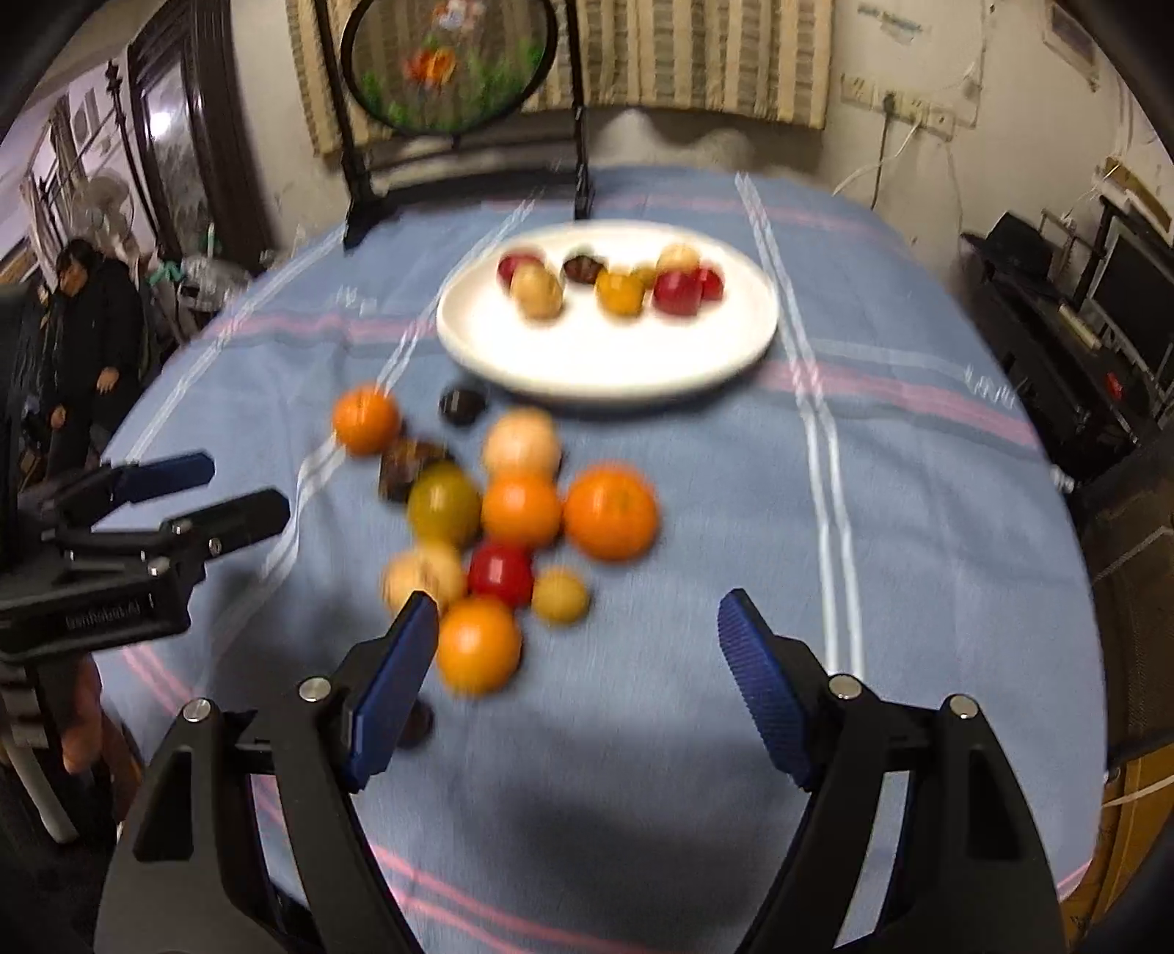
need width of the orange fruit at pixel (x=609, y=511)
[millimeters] Something like 43 mm.
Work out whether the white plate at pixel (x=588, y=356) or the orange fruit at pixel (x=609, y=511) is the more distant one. The white plate is the more distant one.
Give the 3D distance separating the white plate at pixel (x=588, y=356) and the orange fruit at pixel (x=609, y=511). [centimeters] My estimate is 15.2 cm.
